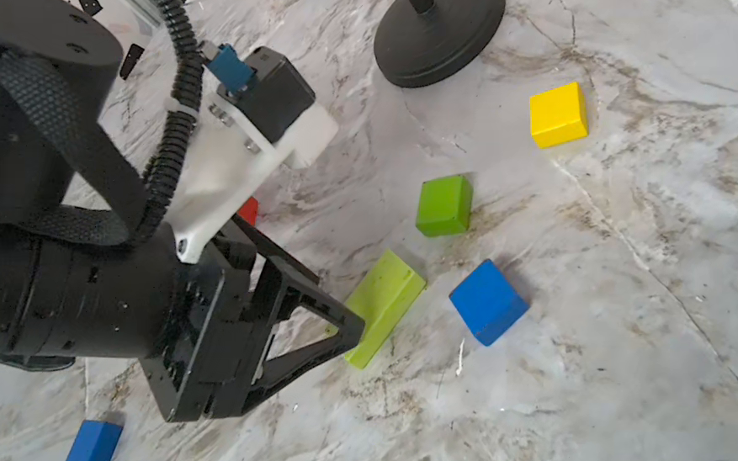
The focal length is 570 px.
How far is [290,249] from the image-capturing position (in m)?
0.43

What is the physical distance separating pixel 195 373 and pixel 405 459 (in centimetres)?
11.5

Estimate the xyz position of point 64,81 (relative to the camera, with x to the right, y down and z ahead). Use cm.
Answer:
(-9.1, -4.3, 18.0)

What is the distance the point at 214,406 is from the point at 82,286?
0.230 feet

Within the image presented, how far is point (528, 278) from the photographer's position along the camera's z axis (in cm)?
29.9

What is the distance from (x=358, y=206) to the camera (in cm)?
40.5

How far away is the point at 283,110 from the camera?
260 millimetres

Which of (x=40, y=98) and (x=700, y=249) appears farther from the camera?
(x=700, y=249)

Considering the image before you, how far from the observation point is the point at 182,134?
0.784 ft

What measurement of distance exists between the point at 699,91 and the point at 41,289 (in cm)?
31.7

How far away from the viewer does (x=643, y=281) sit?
0.853 ft

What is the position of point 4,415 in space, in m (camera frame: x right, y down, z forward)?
(-0.313, 0.148, 0.553)

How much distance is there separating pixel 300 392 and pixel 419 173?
14.9 centimetres

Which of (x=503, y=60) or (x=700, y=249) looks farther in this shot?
(x=503, y=60)

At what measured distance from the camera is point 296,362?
0.29m

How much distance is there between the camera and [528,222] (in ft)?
1.03

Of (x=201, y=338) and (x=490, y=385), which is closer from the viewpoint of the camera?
(x=201, y=338)
